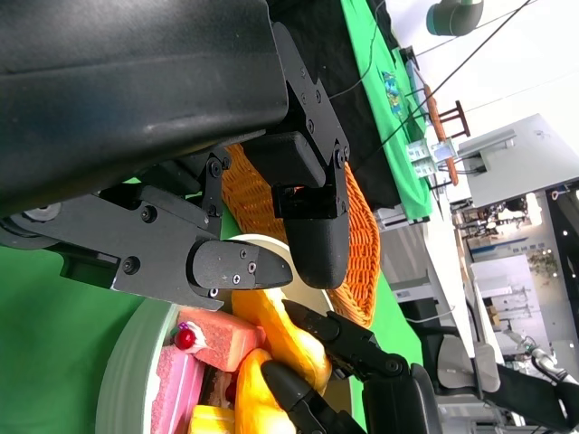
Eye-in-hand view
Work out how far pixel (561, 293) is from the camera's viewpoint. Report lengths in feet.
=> Roughly 15.9 feet
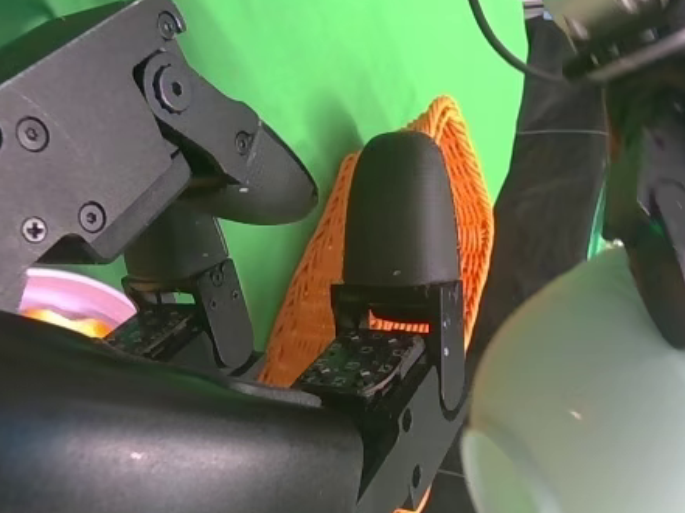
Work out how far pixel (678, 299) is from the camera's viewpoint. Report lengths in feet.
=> Roughly 0.7 feet
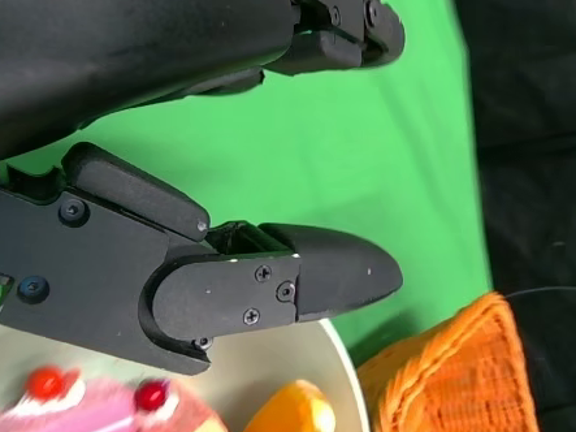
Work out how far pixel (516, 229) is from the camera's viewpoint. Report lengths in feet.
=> Roughly 2.8 feet
